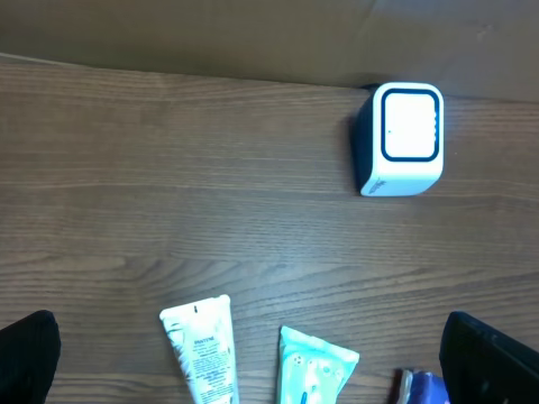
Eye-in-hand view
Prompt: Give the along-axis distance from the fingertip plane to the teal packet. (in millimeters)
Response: 202 mm.

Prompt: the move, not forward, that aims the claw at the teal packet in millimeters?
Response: Right: 80 mm / down: 253 mm.

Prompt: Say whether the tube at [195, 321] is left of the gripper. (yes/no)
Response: Yes.

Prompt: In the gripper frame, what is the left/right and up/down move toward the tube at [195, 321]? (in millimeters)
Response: Left: 50 mm / down: 209 mm.

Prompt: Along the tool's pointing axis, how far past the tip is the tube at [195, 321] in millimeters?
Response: 219 mm.

